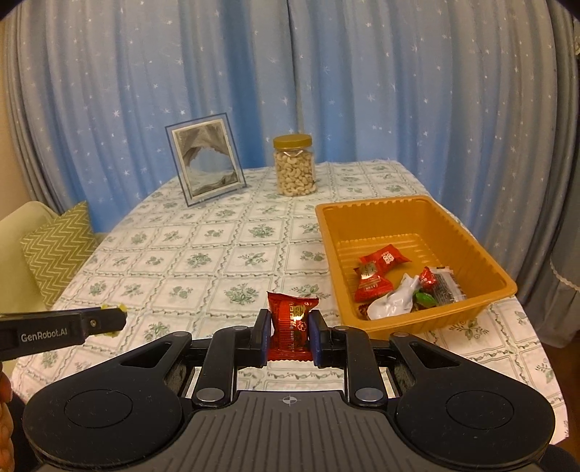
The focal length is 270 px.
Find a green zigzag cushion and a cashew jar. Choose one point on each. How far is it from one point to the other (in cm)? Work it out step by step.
Green zigzag cushion: pixel (58, 247), depth ≈ 80.7 cm
Cashew jar: pixel (294, 165), depth ≈ 61.3 cm
Difference across the image ≈ 96.3 cm
Depth difference = 80.7 − 61.3 = 19.4 cm
Total distance = √(difference across the image² + depth difference²) = √(96.3² + 19.4²) = 98.2 cm
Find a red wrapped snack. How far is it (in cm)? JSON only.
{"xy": [292, 323], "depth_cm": 13.3}
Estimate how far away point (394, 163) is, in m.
0.80
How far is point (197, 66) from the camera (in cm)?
75.1
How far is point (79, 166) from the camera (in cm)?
96.3
